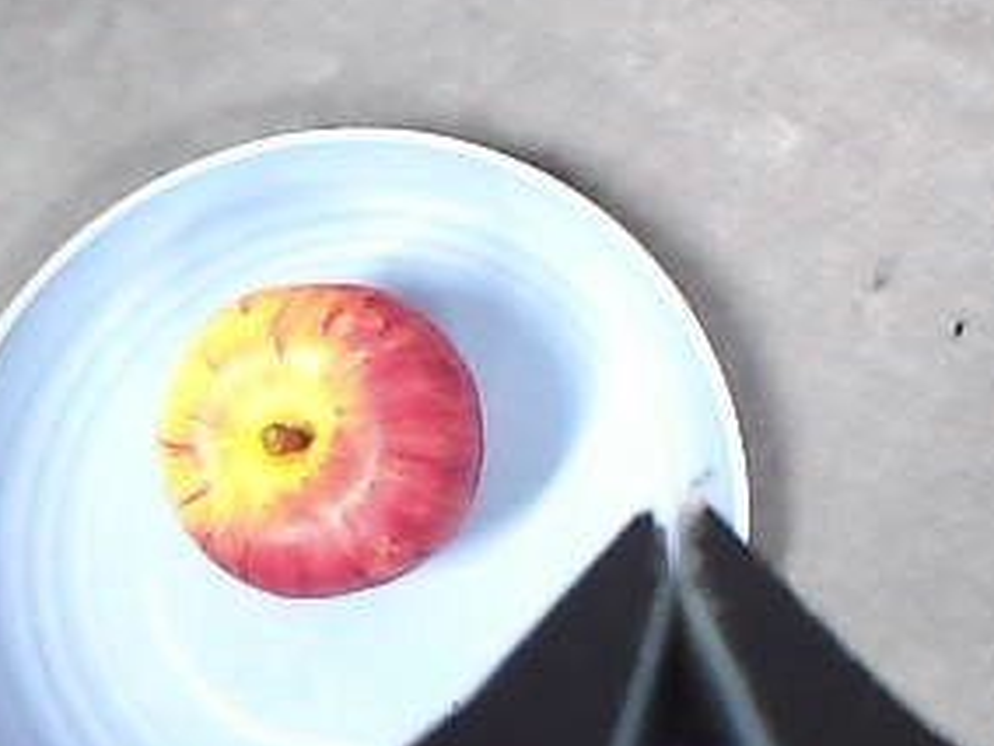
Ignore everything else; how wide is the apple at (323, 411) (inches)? 2.9 inches
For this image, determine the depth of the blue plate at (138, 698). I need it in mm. 391 millimetres
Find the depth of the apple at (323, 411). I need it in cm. 35.6 centimetres
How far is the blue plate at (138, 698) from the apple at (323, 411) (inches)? 3.9 inches
